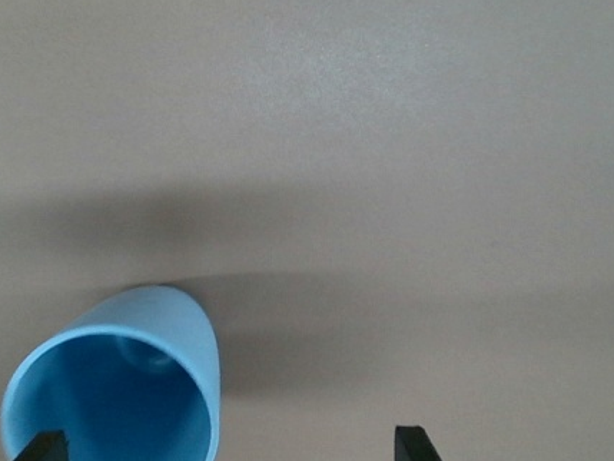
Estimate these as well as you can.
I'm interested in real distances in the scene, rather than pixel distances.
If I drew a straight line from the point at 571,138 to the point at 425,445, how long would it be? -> 21.2 centimeters
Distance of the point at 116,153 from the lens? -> 27.8 centimeters
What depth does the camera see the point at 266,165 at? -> 28.4 centimeters
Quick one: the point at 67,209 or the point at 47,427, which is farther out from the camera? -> the point at 67,209
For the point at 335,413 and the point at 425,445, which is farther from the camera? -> the point at 335,413
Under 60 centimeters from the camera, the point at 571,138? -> yes
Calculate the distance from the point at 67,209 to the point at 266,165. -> 10.7 centimeters
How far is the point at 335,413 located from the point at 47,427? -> 15.3 centimeters
